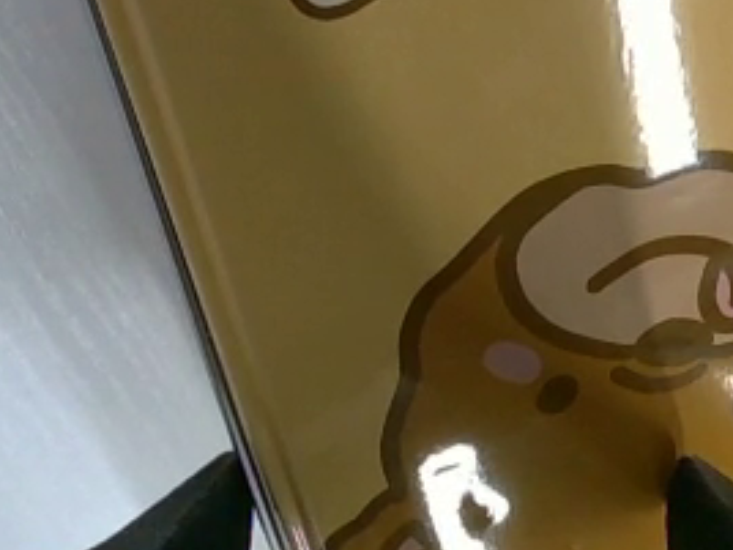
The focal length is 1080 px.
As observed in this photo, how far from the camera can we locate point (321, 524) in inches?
5.32

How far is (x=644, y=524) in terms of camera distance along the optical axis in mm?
145

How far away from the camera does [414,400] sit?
0.425 feet

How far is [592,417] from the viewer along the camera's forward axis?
13.5 centimetres

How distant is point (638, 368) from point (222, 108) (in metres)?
0.061

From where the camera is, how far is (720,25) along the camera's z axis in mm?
115

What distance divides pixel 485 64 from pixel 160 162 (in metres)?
0.035

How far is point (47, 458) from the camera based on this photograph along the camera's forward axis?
7.52 inches

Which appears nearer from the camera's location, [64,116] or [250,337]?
[250,337]

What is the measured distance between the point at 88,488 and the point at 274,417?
8.2 cm

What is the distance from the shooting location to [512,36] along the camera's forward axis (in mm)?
111

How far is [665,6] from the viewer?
11.3 centimetres

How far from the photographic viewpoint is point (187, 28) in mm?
106

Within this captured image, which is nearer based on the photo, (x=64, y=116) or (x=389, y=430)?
(x=389, y=430)

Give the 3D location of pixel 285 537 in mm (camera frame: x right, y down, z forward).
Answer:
(-10, 34, 137)

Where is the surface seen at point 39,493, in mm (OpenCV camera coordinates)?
(-57, 39, 194)

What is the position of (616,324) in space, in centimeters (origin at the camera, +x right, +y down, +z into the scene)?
(3.1, 0.6, 13.0)

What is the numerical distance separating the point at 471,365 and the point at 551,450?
0.059 feet

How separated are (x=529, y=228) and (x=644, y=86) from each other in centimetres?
2.0

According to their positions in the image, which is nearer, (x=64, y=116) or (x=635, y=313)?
(x=635, y=313)
